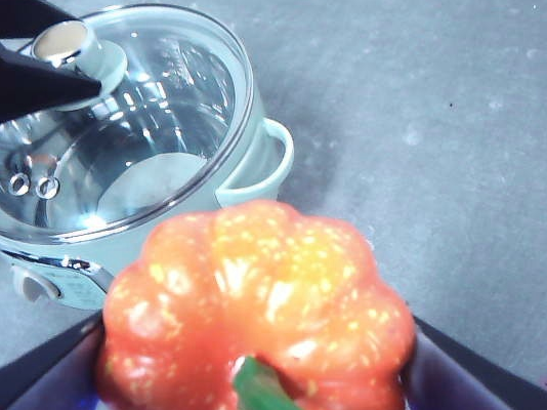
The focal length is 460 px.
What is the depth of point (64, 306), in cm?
43.3
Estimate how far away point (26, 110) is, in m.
0.30
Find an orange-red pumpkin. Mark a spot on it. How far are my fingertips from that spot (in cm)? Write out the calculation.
Where the fingertips would meet: pixel (252, 322), depth ≈ 13.4 cm
Orange-red pumpkin: pixel (260, 328), depth ≈ 9.4 cm
Forward = object depth − fingertip depth = 9.4 − 13.4 = -4.0 cm
Right of the fingertips ≈ 0.2 cm
Down from the fingertips ≈ -0.6 cm
Total distance = √(forward² + right² + down²) = √((-4.0)² + 0.2² + (-0.6)²) = 4.0 cm
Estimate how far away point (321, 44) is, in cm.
55.7
